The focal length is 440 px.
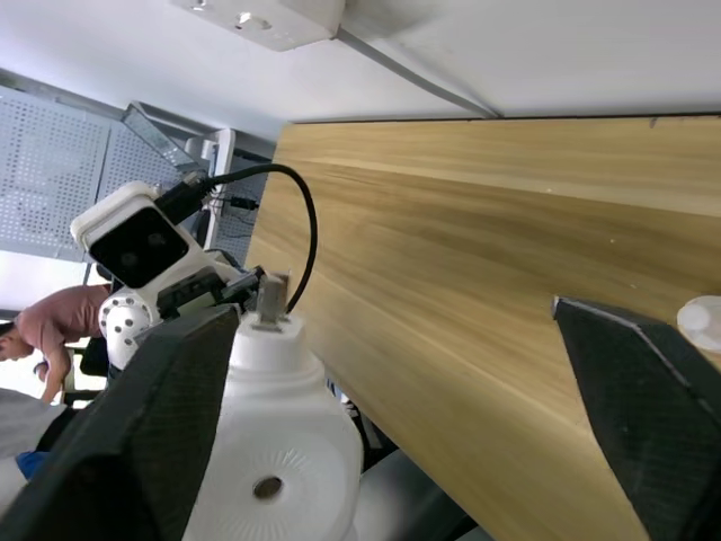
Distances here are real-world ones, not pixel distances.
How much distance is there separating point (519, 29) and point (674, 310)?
6.85 inches

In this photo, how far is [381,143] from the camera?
0.487 metres

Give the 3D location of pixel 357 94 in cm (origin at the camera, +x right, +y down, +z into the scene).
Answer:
(-0.4, -19.1, 46.7)

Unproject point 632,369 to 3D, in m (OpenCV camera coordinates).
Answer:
(0.046, 0.016, 0.073)

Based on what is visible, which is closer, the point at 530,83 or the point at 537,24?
the point at 537,24

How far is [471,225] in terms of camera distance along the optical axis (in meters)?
0.358

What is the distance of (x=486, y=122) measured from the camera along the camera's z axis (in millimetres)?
366

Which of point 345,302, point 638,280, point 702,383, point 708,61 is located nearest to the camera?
point 702,383

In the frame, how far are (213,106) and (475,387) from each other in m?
0.728

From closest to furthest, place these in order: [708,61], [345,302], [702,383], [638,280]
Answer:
[702,383] → [708,61] → [638,280] → [345,302]

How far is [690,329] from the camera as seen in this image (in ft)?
0.714

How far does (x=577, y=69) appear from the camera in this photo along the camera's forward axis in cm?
25.6

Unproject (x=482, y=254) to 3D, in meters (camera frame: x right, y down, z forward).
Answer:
(0.095, -0.015, 0.344)

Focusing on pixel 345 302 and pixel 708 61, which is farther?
pixel 345 302

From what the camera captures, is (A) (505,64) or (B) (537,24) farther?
(A) (505,64)

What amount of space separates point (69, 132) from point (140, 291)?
4.040 feet

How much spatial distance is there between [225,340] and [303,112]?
23.63 inches

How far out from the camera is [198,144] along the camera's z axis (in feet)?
3.660

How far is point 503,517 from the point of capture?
0.953ft

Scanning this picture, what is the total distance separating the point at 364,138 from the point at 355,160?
2.8 centimetres

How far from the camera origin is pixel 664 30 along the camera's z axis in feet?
0.643

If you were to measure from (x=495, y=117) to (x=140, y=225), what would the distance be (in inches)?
11.79

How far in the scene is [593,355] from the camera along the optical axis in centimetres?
8.6
